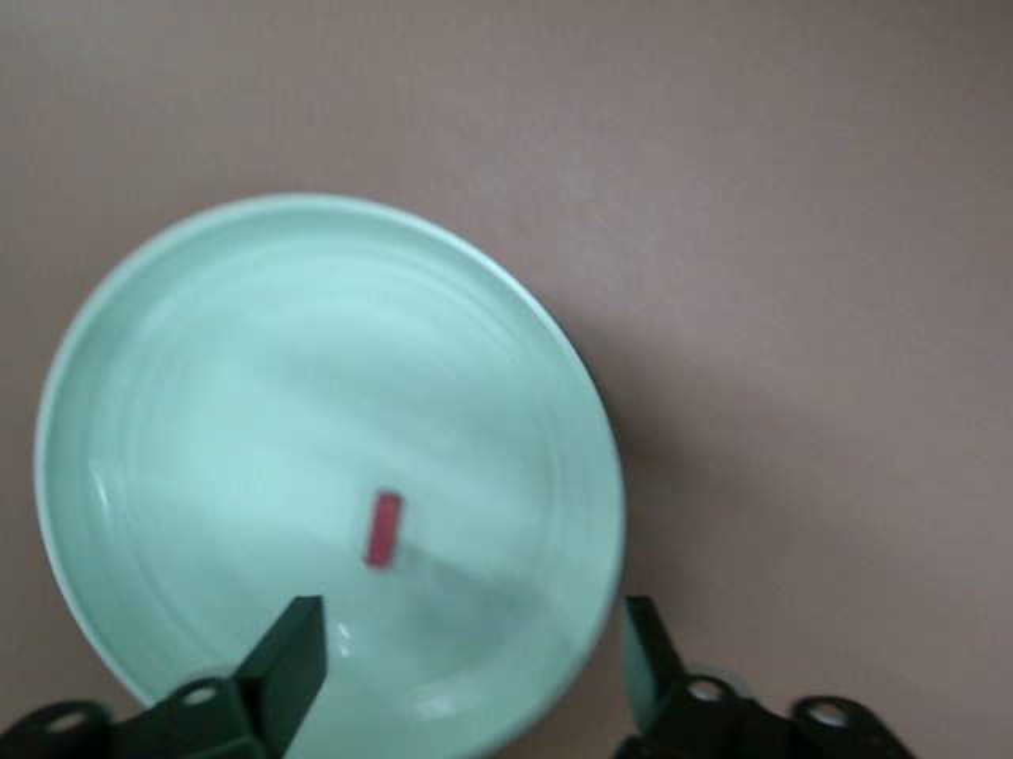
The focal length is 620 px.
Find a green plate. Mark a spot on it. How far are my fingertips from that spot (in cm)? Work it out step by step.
Where the fingertips would meet: pixel (473, 618), depth ≈ 16.4 cm
Green plate: pixel (190, 317), depth ≈ 20.6 cm
Ahead = object depth − fingertip depth = 20.6 − 16.4 = 4.2 cm
Right of the fingertips ≈ -9.8 cm
Down from the fingertips ≈ -8.6 cm
Total distance = √(ahead² + right² + down²) = √(4.2² + (-9.8)² + (-8.6)²) = 13.7 cm
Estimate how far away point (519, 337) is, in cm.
19.6
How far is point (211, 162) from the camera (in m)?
0.215
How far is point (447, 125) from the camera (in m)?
0.205
